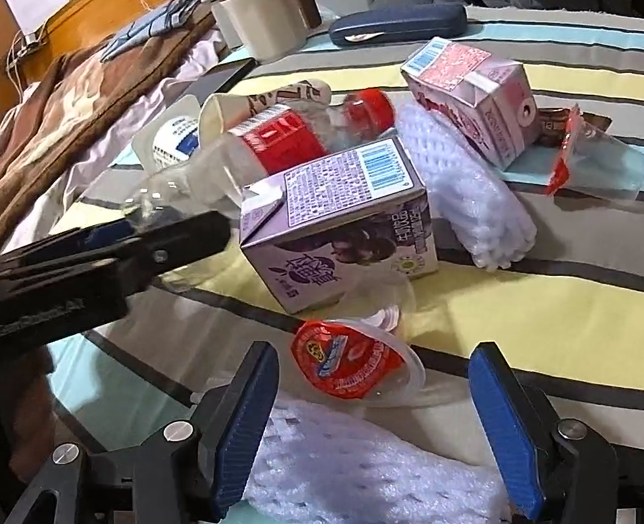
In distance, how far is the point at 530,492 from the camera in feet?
0.200

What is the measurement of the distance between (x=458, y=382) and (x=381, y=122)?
0.149m

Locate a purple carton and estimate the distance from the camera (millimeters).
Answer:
(337, 225), 143 millimeters

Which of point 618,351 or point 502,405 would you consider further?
point 618,351

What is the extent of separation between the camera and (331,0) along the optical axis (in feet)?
2.442

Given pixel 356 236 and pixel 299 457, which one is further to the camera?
pixel 356 236

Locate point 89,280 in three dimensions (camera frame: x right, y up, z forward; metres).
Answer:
(-0.074, -0.006, 0.113)

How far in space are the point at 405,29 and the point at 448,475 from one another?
0.386 m

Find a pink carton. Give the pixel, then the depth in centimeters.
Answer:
(468, 95), 17.0 centimeters

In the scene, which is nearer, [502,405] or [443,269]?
[502,405]

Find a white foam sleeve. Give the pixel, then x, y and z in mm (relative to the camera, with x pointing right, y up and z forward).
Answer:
(379,492), at (13, -59, 91)

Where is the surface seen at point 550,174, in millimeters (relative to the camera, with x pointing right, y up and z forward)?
(118, 46, 184)

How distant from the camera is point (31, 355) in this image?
137 mm

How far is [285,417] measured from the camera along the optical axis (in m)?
0.122

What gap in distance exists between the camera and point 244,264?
0.217 m

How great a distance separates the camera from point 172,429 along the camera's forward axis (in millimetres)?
79

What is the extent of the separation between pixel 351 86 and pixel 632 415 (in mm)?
307

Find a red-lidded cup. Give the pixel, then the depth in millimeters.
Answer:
[352,357], 137 millimeters

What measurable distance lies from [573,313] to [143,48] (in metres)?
1.077

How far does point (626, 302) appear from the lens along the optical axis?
4.97 inches

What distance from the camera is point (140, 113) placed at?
29.91 inches
